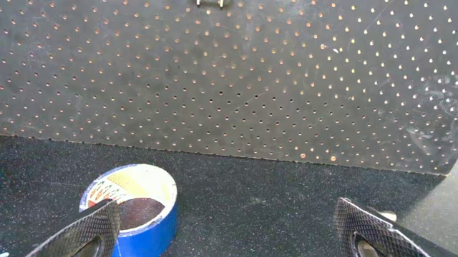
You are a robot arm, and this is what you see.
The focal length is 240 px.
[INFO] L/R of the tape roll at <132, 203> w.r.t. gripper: Left
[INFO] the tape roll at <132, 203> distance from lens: 281 millimeters
